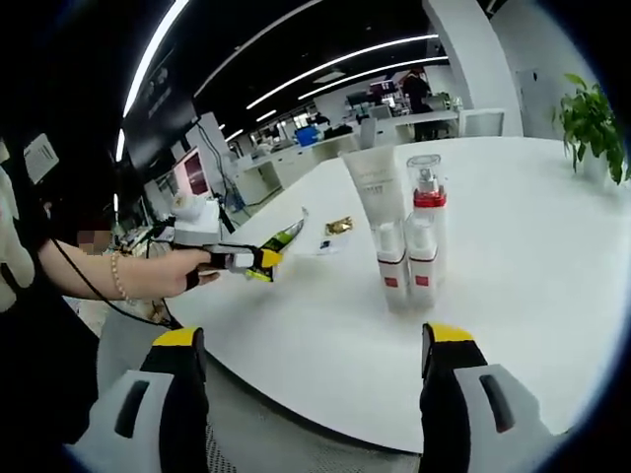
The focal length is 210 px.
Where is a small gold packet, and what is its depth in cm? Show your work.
Pixel: (336, 227)
Edge pixels: (326, 231), (352, 222)
Size in pixels = √((352 - 326)² + (231 - 222)²) = 28 px
Real size ≈ 6.5 cm
Distance from the camera = focal length × real size / size in pixels = 210 × 6.5 / 28 = 48.8 cm
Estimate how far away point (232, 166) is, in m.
3.699
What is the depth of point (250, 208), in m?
3.892
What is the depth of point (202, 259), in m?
0.268
